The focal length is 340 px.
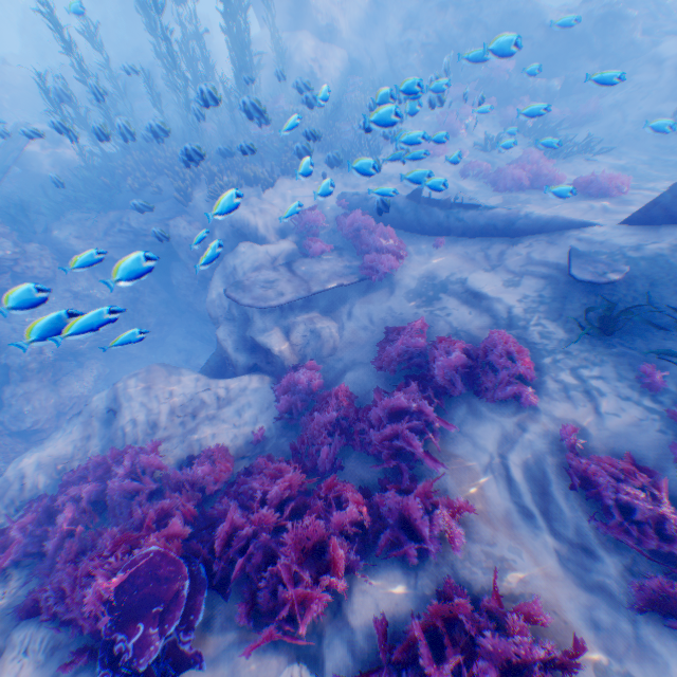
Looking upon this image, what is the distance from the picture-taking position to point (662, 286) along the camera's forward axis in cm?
625

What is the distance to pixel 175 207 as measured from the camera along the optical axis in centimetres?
1324

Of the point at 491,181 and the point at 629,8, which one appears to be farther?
the point at 629,8

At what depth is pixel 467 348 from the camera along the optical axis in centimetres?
617

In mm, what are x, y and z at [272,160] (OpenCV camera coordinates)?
(-2791, -7524, 14289)

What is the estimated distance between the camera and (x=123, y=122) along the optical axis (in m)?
9.60

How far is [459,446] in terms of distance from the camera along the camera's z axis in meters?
5.39

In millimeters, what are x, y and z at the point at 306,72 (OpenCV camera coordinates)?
(-1750, -14429, 18359)

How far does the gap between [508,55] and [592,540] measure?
9.33m

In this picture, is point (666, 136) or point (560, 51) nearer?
point (666, 136)

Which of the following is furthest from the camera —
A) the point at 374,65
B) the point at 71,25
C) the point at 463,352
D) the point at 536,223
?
the point at 71,25

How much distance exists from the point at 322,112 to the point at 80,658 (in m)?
17.9

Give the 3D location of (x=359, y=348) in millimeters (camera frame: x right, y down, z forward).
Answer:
(505, 246, 8281)

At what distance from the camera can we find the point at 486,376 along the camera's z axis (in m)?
5.86

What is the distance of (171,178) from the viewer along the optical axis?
13.0m

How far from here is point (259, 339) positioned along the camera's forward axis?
907 cm

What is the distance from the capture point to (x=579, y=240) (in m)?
7.89

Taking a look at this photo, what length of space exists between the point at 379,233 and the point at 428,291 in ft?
9.08

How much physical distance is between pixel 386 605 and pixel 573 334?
5.35 m

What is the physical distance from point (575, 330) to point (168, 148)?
56.1 feet

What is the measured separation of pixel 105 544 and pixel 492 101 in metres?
21.2

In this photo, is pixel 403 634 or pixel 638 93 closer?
pixel 403 634

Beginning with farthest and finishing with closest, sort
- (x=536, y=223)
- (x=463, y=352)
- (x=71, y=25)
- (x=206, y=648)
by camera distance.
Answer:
(x=71, y=25)
(x=536, y=223)
(x=463, y=352)
(x=206, y=648)
